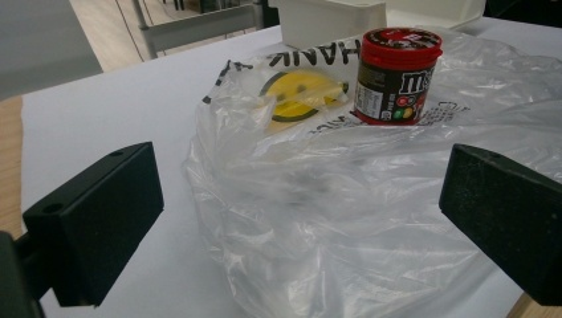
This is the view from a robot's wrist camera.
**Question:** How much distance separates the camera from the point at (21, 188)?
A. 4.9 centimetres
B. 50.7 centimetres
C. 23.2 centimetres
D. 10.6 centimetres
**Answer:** C

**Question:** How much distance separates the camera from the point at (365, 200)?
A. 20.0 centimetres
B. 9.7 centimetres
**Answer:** A

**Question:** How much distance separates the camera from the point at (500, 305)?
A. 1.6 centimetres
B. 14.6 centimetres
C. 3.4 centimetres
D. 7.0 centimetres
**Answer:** B

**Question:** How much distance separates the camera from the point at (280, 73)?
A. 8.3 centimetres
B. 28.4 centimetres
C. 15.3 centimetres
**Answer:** B

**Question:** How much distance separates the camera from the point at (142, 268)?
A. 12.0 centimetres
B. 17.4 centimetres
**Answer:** B

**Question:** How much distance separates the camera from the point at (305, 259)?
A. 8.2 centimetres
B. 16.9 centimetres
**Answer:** B

